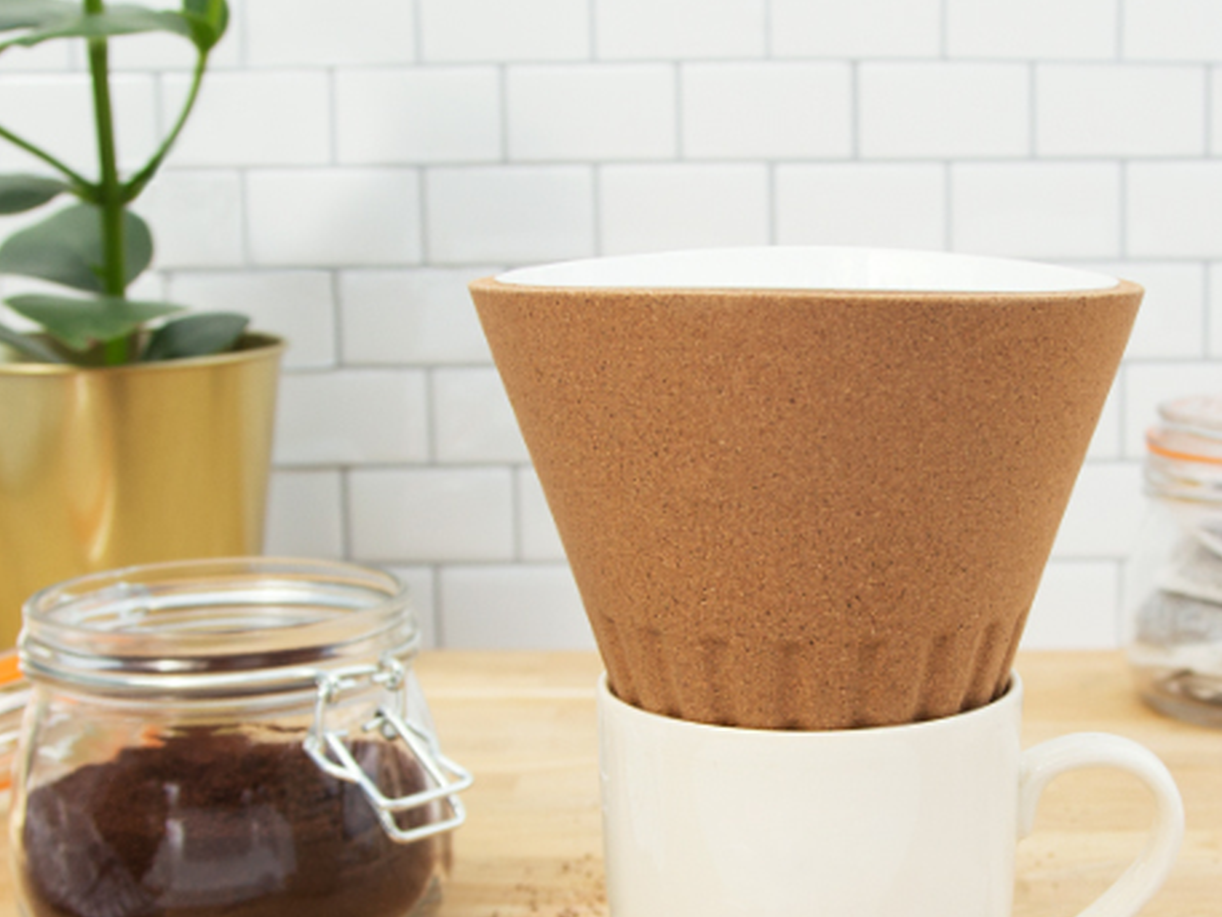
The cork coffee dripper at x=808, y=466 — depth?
About 57.7 centimeters.
